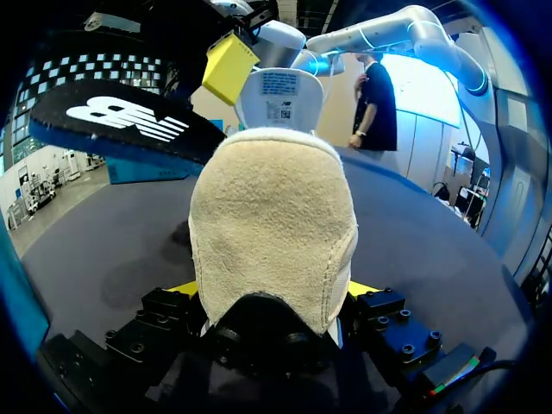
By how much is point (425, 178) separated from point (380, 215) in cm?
270.0

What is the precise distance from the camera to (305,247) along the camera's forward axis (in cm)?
6.2

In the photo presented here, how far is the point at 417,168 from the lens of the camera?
1913mm

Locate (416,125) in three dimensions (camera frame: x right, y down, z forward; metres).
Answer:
(1.863, -1.129, 1.654)

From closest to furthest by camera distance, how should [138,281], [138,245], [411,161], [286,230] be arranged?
1. [286,230]
2. [138,281]
3. [138,245]
4. [411,161]

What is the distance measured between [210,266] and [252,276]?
1.8cm

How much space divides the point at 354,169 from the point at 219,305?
1.726ft

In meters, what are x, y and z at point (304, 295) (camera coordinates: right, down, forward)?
(0.011, 0.032, 0.063)

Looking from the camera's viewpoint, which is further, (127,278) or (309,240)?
(127,278)

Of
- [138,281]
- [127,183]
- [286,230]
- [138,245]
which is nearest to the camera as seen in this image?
[286,230]

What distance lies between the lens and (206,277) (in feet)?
0.224

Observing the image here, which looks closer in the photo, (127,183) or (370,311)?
(370,311)

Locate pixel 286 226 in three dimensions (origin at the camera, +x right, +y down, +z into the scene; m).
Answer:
(0.004, 0.005, 0.061)

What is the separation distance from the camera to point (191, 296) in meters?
0.081

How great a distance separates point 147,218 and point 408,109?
2.102 metres

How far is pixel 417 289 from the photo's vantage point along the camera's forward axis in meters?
0.124

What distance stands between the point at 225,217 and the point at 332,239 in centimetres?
3.9

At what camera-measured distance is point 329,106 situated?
1.811m

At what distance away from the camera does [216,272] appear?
0.066 meters

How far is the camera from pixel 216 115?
226.4 centimetres

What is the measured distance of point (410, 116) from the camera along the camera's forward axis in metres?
1.619

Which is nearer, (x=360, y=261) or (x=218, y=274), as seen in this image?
(x=218, y=274)

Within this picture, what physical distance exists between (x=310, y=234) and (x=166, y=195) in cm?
34.0
